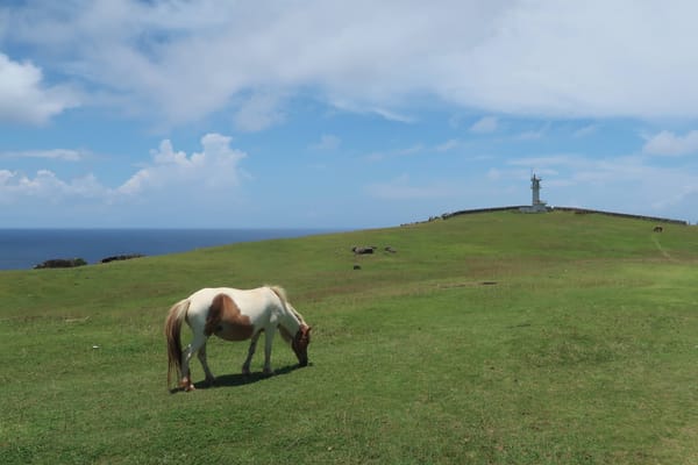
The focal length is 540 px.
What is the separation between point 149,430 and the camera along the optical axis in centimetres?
1041

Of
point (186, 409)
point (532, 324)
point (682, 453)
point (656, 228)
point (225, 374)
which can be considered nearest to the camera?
point (682, 453)

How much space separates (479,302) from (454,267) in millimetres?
17136

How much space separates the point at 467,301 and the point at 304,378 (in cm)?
1362

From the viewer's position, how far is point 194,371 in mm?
16328

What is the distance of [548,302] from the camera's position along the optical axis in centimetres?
2425

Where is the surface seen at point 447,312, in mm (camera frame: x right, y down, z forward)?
(4336, 3515, 23953)

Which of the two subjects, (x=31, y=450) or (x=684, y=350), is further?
(x=684, y=350)

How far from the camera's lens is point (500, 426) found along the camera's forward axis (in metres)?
10.8

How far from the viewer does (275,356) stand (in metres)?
18.1

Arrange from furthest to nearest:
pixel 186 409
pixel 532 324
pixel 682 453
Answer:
pixel 532 324 > pixel 186 409 > pixel 682 453

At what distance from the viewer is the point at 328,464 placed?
9281 millimetres

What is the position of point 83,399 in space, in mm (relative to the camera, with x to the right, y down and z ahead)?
(-6444, 4047, 13164)

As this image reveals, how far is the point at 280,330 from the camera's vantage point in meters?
15.6

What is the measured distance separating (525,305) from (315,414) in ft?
51.1

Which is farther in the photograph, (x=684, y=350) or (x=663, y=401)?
(x=684, y=350)

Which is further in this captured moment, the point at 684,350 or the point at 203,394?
the point at 684,350

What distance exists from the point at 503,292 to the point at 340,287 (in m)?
10.6

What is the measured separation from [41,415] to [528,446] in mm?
10006

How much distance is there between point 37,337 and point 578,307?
71.9ft

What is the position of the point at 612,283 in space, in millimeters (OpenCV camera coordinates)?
(14664, 2816, 30219)

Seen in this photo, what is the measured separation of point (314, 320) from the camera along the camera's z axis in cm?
2316

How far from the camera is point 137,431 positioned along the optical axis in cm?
1038
